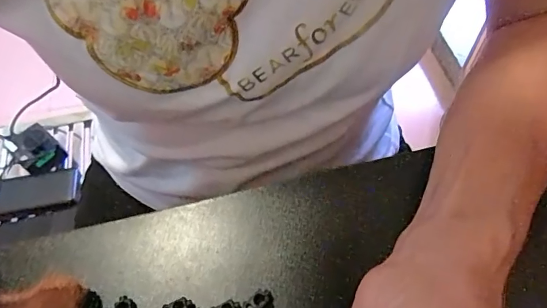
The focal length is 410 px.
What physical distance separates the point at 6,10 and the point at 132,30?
0.060 metres

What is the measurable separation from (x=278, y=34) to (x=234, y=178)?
0.507 feet

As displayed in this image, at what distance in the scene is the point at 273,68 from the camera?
239mm

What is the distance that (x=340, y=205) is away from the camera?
1.016ft

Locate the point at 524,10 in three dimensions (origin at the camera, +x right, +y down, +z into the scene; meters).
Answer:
(0.170, -0.097, 0.268)

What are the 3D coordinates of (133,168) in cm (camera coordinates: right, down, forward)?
(-12.8, 1.3, 38.4)

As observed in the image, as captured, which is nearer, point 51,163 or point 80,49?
point 80,49

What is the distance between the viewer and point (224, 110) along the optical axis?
266mm

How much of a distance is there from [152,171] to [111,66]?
0.533ft

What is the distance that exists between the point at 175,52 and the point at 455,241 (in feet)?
0.547

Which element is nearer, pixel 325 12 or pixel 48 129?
pixel 325 12

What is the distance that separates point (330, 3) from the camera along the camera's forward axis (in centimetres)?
21.8

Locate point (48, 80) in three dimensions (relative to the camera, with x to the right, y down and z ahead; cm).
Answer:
(-50.7, -16.7, 94.5)

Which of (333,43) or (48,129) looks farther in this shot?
(48,129)

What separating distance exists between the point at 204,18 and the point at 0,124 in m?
0.823

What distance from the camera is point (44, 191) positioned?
0.741 metres

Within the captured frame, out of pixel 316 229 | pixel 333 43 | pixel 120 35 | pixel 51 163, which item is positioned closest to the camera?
pixel 120 35

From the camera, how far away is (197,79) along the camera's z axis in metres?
0.244

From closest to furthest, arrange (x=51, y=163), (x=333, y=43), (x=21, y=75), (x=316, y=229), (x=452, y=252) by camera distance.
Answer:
(x=452, y=252) < (x=333, y=43) < (x=316, y=229) < (x=51, y=163) < (x=21, y=75)

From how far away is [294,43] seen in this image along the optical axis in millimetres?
230

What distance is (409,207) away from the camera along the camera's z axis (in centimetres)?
27.3

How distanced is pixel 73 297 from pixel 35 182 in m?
0.624

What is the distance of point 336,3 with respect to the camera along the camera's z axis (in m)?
0.219
